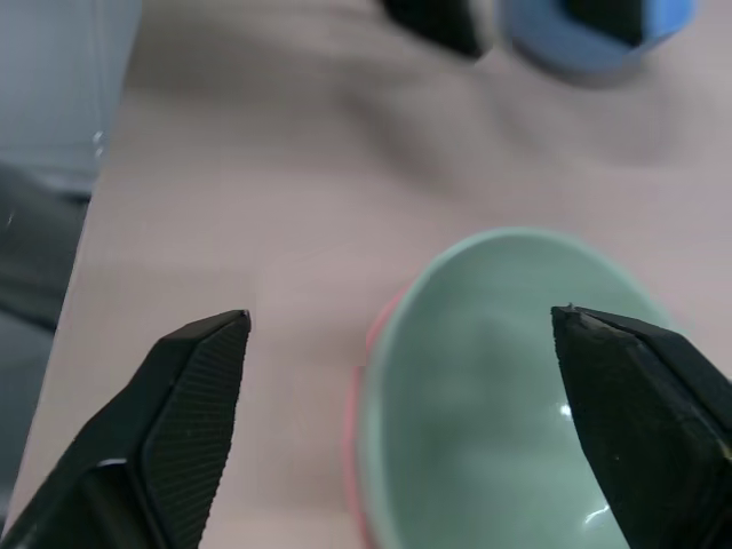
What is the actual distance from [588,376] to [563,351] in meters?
0.012

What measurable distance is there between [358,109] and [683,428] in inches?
9.34

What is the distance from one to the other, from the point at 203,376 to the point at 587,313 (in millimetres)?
75

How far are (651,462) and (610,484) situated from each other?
15 mm

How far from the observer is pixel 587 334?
0.279ft

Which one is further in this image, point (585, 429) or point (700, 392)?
point (585, 429)

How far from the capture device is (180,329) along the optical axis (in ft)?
0.277

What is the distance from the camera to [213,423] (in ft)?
0.255

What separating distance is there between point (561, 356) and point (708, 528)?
0.042 meters

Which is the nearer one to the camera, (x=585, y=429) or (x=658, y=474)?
(x=658, y=474)

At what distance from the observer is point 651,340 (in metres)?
0.072

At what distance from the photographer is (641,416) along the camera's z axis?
67 mm

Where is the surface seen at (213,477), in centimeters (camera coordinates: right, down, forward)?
(-2.5, 3.5, 7.6)

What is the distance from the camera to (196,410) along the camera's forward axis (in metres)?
0.071

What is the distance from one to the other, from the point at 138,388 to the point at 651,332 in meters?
0.082

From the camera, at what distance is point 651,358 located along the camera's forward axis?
0.069 meters

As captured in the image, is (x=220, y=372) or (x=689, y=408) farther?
(x=220, y=372)

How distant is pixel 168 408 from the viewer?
0.062 m

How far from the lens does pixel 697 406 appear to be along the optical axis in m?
0.060

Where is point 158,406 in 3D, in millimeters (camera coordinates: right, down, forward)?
(-27, 18, 61)

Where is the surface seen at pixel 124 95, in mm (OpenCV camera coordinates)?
(-122, -93, 232)
